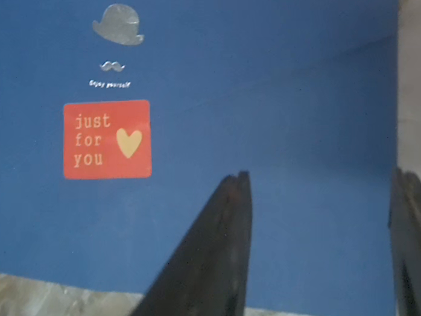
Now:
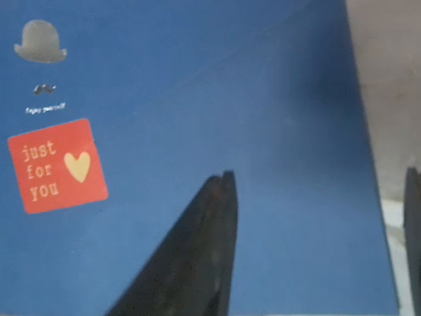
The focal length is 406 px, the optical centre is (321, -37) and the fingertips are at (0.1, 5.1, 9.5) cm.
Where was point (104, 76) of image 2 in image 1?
[173, 67]
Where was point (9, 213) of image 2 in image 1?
[43, 175]
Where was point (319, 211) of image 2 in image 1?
[339, 222]
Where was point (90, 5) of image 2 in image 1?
[176, 3]
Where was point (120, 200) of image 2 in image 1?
[160, 180]
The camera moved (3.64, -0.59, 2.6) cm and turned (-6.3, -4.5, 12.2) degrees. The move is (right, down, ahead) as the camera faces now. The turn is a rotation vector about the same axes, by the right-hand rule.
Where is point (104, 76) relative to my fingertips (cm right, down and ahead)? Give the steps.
Match in image 1: (173, 67)
Lens distortion: small
With the camera's turn undone = (173, 67) rotated by (6.3, 4.5, -12.2) degrees = (230, 43)
Parallax in x = 230 - 104 = 126 px
Pixels from centre = 230 - 321 = -91 px
Depth = (focal length * move right - pixels from centre * move ahead) / parallax = (406 * 3.64 - (-91) * 2.6) / 126 = (1477.84 - (-236.6)) / 126 = 1714.44 / 126 = 13.6 cm
Right of the camera ≈ -7.2 cm
Down from the camera ≈ 3.6 cm
Offset = (right, down, depth) - fingertips = (-7.2, 3.6, 13.6) - (0.1, 5.1, 9.5) = (-7.3, -1.5, 4.1) cm
If I closed now, would that point be between the fingertips? no
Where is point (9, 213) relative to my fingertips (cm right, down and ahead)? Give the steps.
Match in image 1: (43, 175)
Lens distortion: small
With the camera's turn undone = (43, 175) rotated by (6.3, 4.5, -12.2) degrees = (141, 158)
Parallax in x = 141 - 9 = 132 px
Pixels from centre = 141 - 321 = -180 px
Depth = (focal length * move right - pixels from centre * move ahead) / parallax = (406 * 3.64 - (-180) * 2.6) / 132 = (1477.84 - (-468)) / 132 = 1945.84 / 132 = 14.7 cm
Right of the camera ≈ -11.3 cm
Down from the camera ≈ 8.5 cm
Offset = (right, down, depth) - fingertips = (-11.3, 8.5, 14.7) - (0.1, 5.1, 9.5) = (-11.4, 3.4, 5.2) cm
If I closed now, would that point be between the fingertips? no
